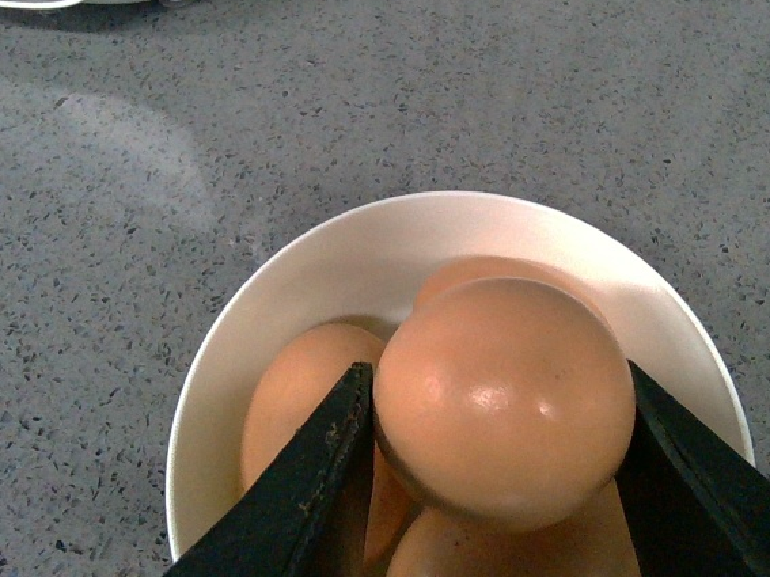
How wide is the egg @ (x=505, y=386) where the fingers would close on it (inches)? 1.5 inches.
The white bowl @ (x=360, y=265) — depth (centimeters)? 13.8 centimeters.
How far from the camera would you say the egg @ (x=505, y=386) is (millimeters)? 76 millimeters.
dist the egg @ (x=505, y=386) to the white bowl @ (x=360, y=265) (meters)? 0.071 meters.
